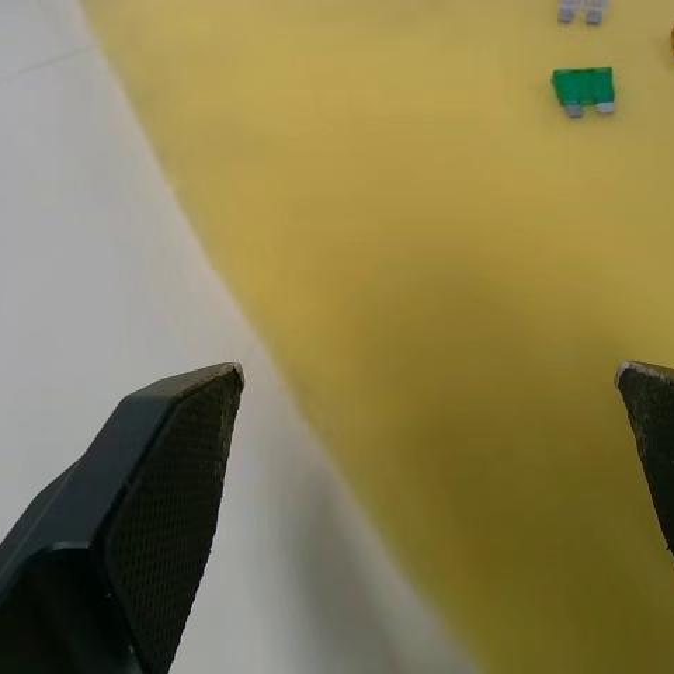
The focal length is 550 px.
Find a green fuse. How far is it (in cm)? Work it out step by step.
Position in the image: (583, 87)
Opposite edges: (555, 93), (614, 91)
Span in the image = √((614 - 555)² + (93 - 91)²) = 59 px
Actual span ≈ 1.9 cm
Depth = focal length · actual span / span in the image = 550 · 1.9 / 59 = 17.7 cm
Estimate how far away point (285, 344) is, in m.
0.147
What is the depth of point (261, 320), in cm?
15.3
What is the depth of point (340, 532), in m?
0.119
